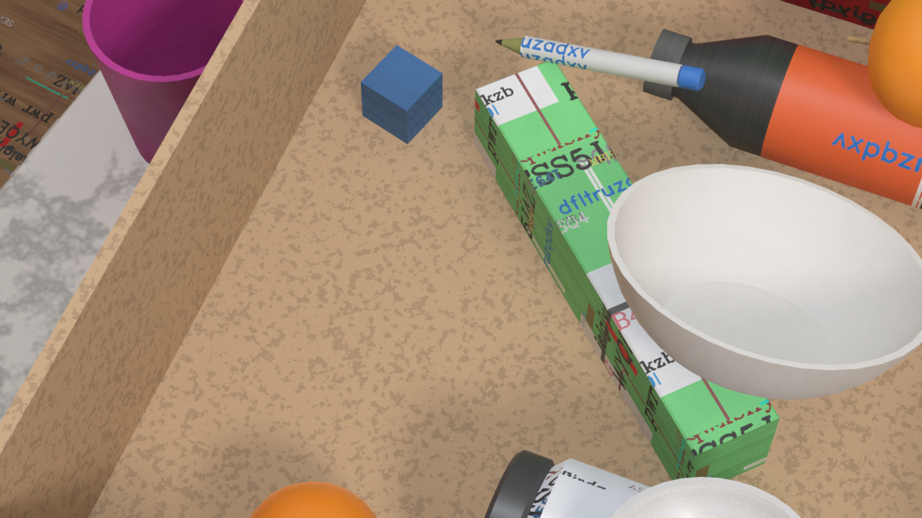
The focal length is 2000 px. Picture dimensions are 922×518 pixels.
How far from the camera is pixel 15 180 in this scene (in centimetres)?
90.5

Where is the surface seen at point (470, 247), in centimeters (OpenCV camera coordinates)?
(0.4, -0.5, 88.6)

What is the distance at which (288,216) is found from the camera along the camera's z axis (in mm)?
893

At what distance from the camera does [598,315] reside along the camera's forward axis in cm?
83.6

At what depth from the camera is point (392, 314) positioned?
86.8cm

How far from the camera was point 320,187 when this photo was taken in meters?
0.90

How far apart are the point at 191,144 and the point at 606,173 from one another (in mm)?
182

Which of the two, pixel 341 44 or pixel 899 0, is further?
pixel 341 44

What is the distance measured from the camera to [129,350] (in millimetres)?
798

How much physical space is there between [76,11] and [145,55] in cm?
110.4

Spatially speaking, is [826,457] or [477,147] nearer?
[826,457]

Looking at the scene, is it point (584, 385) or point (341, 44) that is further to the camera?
point (341, 44)

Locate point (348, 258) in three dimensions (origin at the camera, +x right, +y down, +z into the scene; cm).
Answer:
(-5.0, 0.0, 88.2)

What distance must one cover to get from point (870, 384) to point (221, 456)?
0.908 ft

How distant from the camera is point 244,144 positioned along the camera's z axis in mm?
851

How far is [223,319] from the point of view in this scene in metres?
0.87

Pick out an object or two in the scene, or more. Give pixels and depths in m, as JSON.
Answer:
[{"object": "box", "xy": [571, 242], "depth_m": 0.837}, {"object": "pen", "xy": [607, 62], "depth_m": 0.866}]

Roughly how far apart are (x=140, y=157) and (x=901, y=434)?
0.36 m
